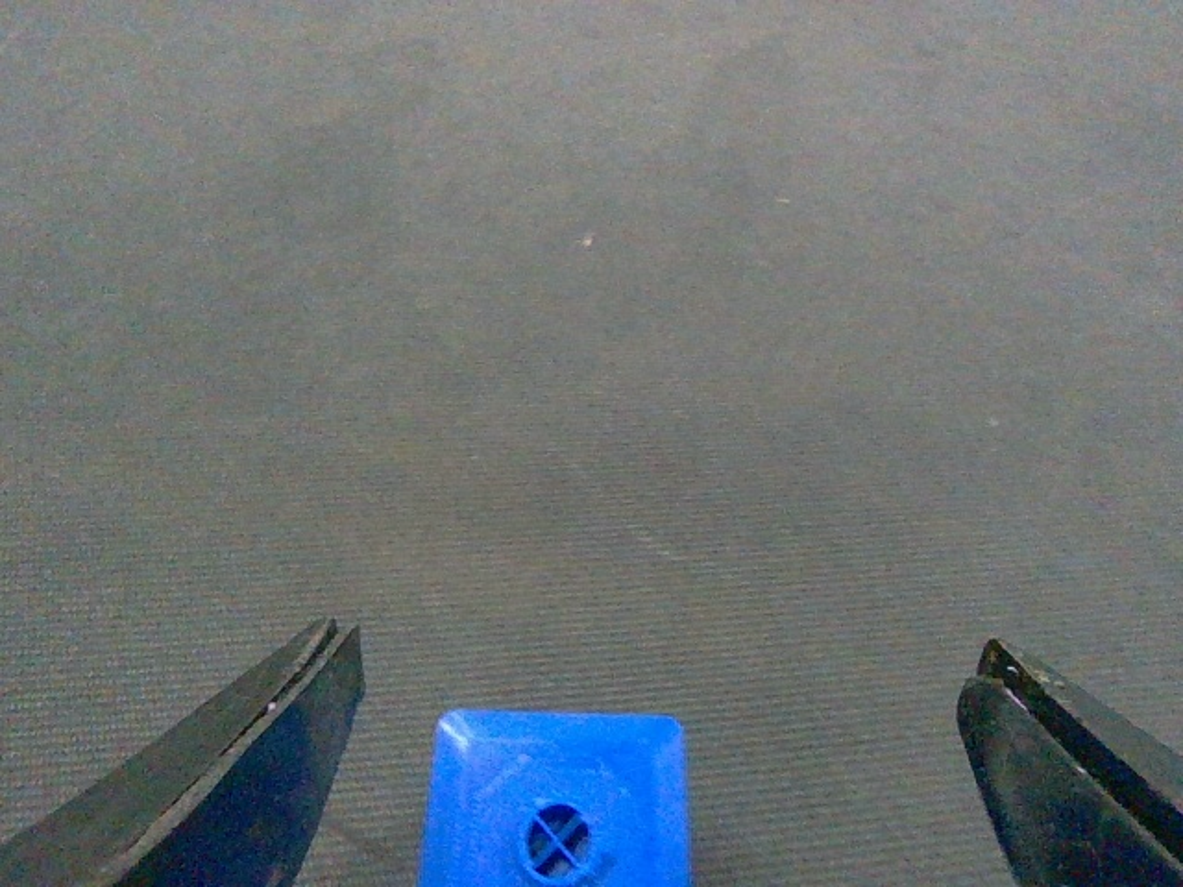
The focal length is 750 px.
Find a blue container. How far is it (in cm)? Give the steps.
Pixel: (544, 799)
Edges: (429, 798), (686, 798)
Apparent span = 686 - 429 = 257 px
Actual span ~ 4.0 cm
Distance from the camera = focal length * actual span / apparent span = 750 * 4.0 / 257 = 11.7 cm
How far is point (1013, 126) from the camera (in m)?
0.384
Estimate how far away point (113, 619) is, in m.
0.202
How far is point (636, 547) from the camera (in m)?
0.222
